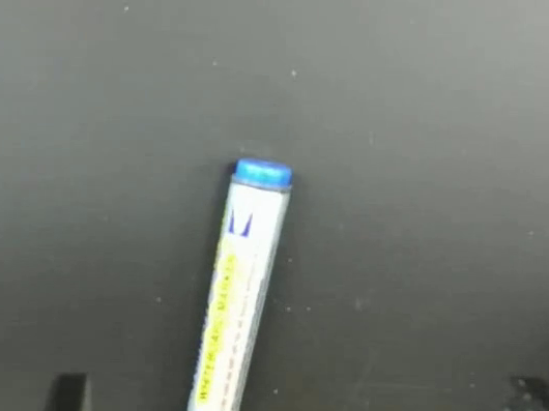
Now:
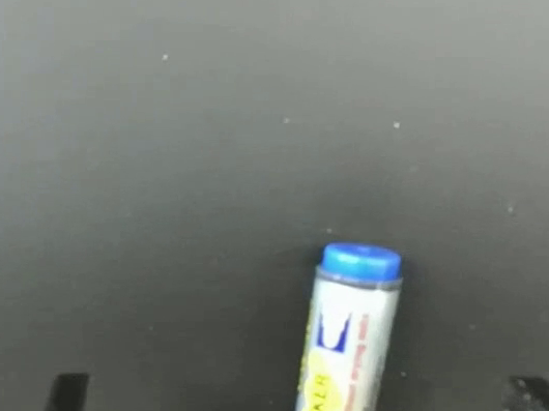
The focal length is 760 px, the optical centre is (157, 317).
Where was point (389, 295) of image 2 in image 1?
[283, 196]
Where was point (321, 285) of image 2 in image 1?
[234, 187]
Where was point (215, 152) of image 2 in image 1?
[161, 83]
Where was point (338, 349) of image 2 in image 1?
[243, 235]
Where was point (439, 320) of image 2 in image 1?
[318, 220]
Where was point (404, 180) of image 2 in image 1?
[297, 113]
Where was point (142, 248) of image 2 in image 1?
[101, 154]
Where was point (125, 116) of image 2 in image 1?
[94, 50]
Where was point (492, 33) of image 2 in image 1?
[364, 8]
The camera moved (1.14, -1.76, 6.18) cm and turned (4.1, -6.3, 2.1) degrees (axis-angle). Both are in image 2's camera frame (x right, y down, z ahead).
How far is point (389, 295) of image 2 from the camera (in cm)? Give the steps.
Same point in image 1: (283, 196)
Lens distortion: small
Without the rotation = (283, 196) rotated by (-4.1, 6.3, -2.1) degrees = (366, 243)
Disparity in y = 243 − 295 = -52 px
Pixels from centre = 243 − 317 = -74 px
Depth = (focal length × move down − pixels from centre × move ahead) / disparity = (760 × (-1.76) − (-74) × 6.18) / (-52) = (-1337.6 − (-457.32)) / (-52) = -880.28 / (-52) = 16.9 cm
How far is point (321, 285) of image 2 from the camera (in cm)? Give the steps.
Same point in image 1: (234, 187)
Lens distortion: small
Without the rotation = (234, 187) rotated by (-4.1, 6.3, -2.1) degrees = (315, 236)
Disparity in y = 236 − 285 = -49 px
Pixels from centre = 236 − 317 = -81 px
Depth = (focal length × move down − pixels from centre × move ahead) / disparity = (760 × (-1.76) − (-81) × 6.18) / (-49) = (-1337.6 − (-500.58)) / (-49) = -837.02 / (-49) = 17.1 cm
